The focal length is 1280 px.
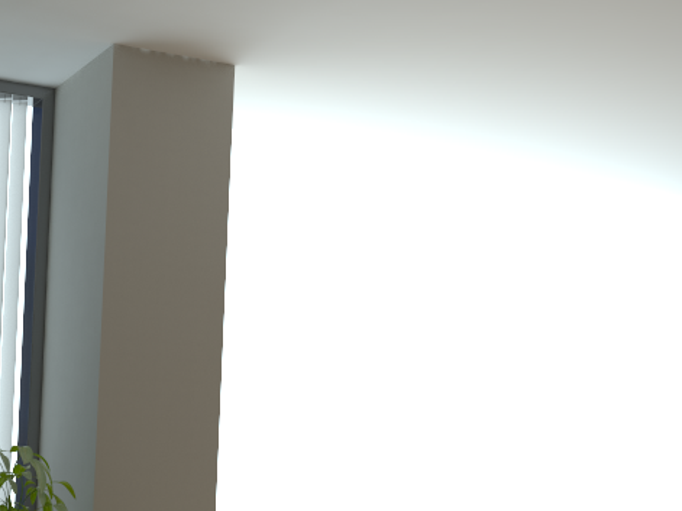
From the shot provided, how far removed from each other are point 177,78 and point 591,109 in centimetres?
217

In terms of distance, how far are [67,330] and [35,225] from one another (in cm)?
69

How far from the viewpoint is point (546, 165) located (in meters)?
8.05

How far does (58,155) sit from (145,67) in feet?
2.65

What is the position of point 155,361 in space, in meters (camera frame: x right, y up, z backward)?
(-0.84, -0.47, -5.72)

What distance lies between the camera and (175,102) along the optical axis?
5927 millimetres

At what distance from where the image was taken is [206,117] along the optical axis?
6.00 metres

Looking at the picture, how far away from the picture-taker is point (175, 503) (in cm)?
569

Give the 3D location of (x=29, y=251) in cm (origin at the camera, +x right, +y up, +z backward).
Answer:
(-159, 3, -647)

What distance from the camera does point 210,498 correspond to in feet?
19.0

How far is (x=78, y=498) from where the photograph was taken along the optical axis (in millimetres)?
5667

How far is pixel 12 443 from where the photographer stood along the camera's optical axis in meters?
6.34

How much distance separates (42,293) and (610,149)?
3353 millimetres

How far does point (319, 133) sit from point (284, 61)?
1347mm

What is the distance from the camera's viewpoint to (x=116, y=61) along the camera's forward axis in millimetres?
5799

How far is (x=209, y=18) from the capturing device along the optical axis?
5.46m

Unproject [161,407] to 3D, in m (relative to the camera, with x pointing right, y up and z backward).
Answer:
(-0.81, -0.68, -5.71)

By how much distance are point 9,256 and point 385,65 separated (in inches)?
82.3
